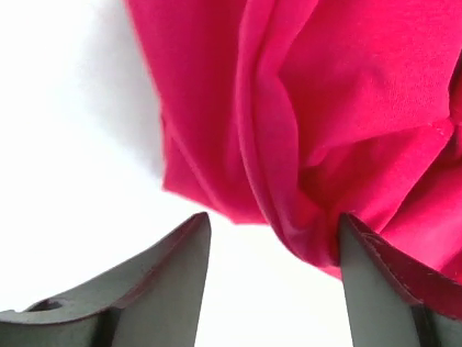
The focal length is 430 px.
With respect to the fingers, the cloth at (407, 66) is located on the right.
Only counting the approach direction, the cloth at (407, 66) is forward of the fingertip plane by 19 millimeters.
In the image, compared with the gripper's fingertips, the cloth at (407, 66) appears higher.
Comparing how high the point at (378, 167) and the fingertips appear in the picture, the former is higher.
